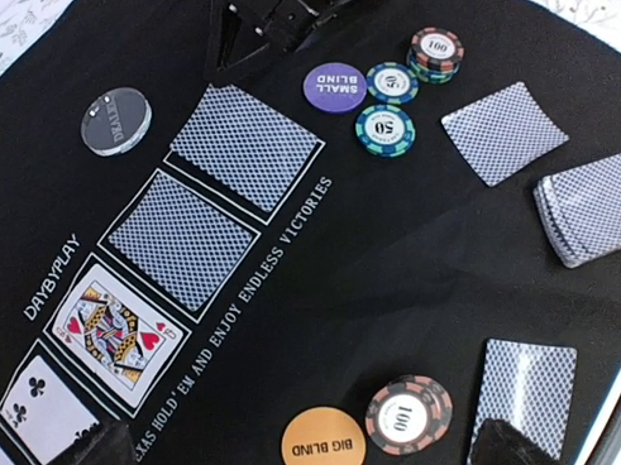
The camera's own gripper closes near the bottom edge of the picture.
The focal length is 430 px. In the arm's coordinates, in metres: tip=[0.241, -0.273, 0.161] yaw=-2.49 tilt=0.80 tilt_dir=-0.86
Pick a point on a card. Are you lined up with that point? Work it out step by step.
Card: pixel (106, 326)
Where the gripper would land if lowered vertically: (318, 408)
Error right in the picture ≈ -0.137 m
Error up in the picture ≈ 0.046 m
Picture right, in the arm's axes = (cos(yaw), sin(yaw)) = (cos(-2.49), sin(-2.49)) = (-0.795, -0.606)
Picture up, in the arm's axes = (-sin(yaw), cos(yaw)) = (0.606, -0.795)
Move = error right × picture right + error up × picture up = -0.137 × (-0.795, -0.606) + 0.046 × (0.606, -0.795) = (0.137, 0.046) m
Goal = tip + move = (0.241, -0.273) + (0.137, 0.046) = (0.378, -0.227) m
Distance to move = √(0.137² + 0.046²) = 0.145 m
Lined up (within 0.02 m)? 0.145 ≥ 0.02, so no
